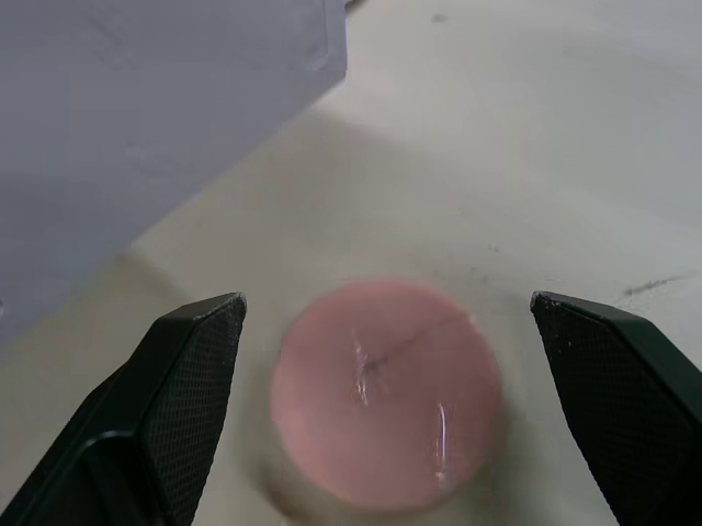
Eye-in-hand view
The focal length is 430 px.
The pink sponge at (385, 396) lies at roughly 0.097 metres from the camera.
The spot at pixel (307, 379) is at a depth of 0.101 metres.
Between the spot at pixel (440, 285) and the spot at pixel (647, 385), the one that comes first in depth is the spot at pixel (647, 385).
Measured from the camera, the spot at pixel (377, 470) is 0.089 metres away.
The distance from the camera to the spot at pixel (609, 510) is 0.079 metres.
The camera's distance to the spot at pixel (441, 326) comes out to 0.105 metres.
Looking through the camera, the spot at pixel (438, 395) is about 0.095 metres away.
